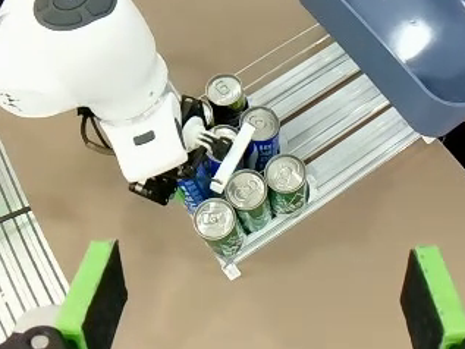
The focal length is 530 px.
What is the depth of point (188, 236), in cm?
76.4
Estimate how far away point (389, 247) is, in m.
0.726
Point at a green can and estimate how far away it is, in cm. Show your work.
Location: (217, 228)
Endpoints: (206, 240), (235, 213)
Apparent size = √((235 - 206)² + (240 - 213)²) = 40 px
True size ≈ 4.8 cm
Depth = focal length × true size / apparent size = 530 × 4.8 / 40 = 63.6 cm
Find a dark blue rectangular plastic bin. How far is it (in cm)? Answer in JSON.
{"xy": [429, 12], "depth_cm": 62.5}
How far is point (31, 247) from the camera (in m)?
0.913
